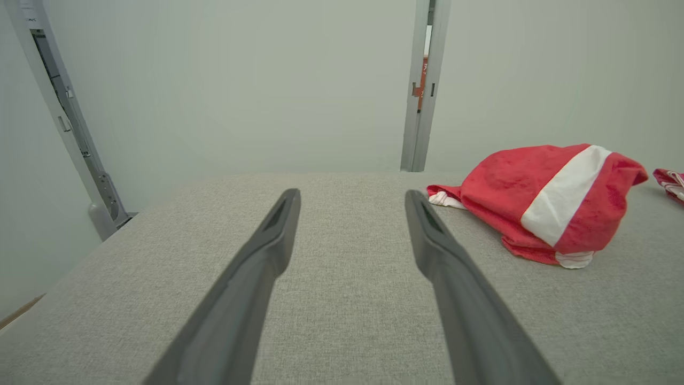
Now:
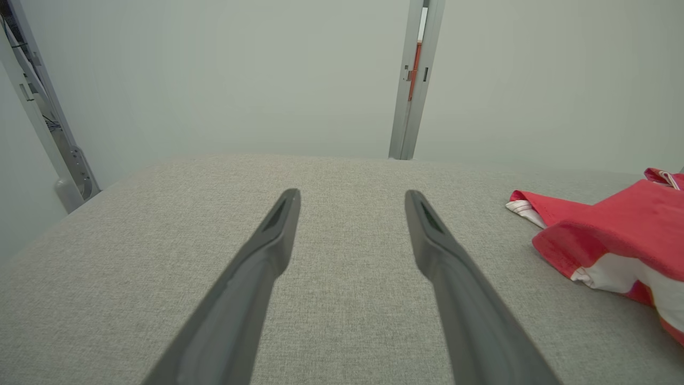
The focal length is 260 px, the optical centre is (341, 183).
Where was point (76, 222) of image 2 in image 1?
[122, 241]
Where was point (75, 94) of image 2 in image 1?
[103, 123]
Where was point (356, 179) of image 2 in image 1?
[375, 192]
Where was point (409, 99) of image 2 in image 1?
[418, 114]
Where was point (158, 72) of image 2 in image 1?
[182, 100]
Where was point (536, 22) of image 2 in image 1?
[536, 35]
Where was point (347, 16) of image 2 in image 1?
[355, 41]
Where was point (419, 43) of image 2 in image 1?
[425, 57]
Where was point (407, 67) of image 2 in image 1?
[414, 84]
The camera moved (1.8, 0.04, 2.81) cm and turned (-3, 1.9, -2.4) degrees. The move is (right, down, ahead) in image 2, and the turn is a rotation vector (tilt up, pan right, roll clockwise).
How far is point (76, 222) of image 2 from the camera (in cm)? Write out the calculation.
In image 1: (122, 241)
Lens distortion: too large to triangulate
Depth ≈ 30.5 cm
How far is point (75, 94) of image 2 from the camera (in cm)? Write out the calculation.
In image 1: (103, 123)
Lens distortion: too large to triangulate
Depth ≈ 70.2 cm
